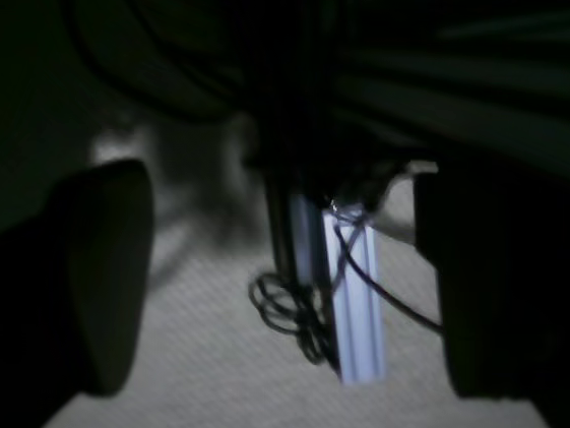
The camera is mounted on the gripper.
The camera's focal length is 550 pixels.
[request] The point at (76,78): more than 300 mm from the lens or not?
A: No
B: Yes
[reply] B
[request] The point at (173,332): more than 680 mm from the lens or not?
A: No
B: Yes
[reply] A
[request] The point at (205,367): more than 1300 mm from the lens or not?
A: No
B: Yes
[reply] A
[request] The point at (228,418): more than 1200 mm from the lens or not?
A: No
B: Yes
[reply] A
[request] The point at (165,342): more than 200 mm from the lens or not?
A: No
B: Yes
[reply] B
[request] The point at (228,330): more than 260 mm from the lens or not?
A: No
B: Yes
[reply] B
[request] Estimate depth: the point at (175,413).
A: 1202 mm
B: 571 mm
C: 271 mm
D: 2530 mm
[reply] B
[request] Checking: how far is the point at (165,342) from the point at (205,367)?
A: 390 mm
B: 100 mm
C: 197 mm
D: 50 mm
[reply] D
